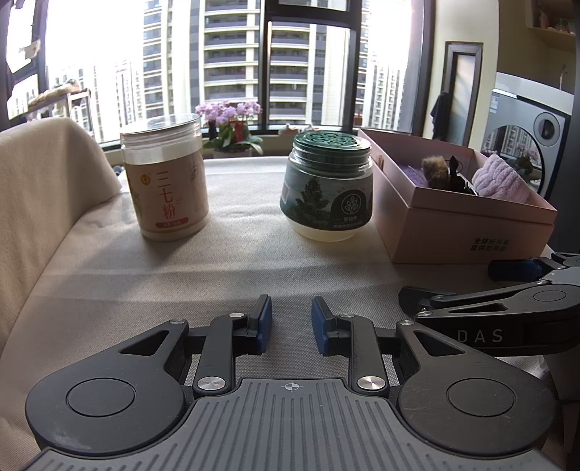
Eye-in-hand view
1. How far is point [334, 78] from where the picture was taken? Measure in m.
Around 1.86m.
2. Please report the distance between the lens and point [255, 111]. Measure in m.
Approximately 1.61m.
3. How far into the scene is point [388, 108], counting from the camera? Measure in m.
2.07m.
